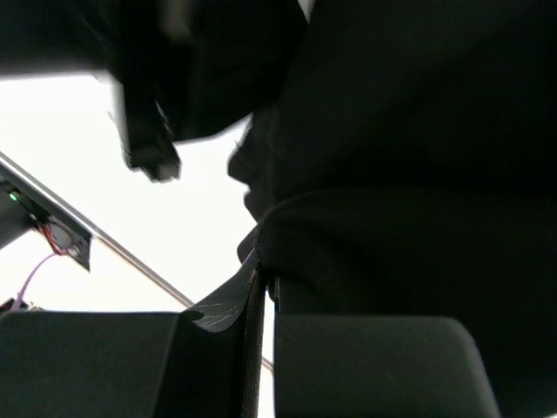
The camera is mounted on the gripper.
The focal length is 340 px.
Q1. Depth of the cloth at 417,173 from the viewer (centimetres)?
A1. around 14.5 centimetres

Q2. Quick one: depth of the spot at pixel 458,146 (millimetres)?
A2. around 134 millimetres

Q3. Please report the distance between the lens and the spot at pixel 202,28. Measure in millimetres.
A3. around 89 millimetres

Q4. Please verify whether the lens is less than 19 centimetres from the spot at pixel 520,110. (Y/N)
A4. Y

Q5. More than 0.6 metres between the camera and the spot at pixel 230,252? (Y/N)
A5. N

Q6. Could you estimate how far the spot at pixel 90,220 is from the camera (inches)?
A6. around 15.1 inches

